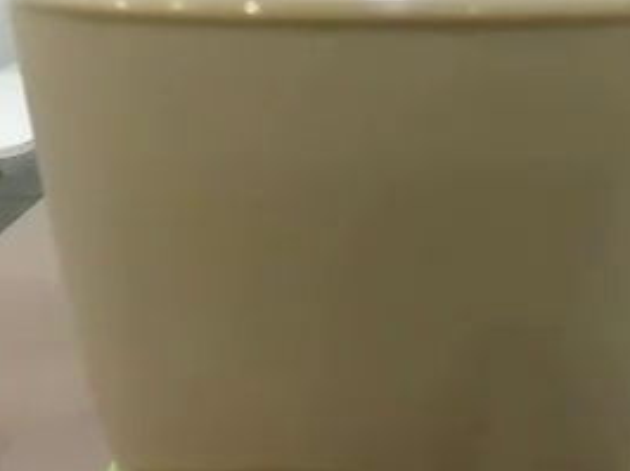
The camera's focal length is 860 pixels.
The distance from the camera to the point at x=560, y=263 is 2.5in.
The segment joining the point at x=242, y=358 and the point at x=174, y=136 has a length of 0.8in.
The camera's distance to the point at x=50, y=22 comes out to 2.4in.
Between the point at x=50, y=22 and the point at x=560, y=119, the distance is 1.5in.
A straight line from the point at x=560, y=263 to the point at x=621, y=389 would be 0.7in long.
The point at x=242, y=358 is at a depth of 2.7in.
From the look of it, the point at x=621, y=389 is 2.9in from the camera.
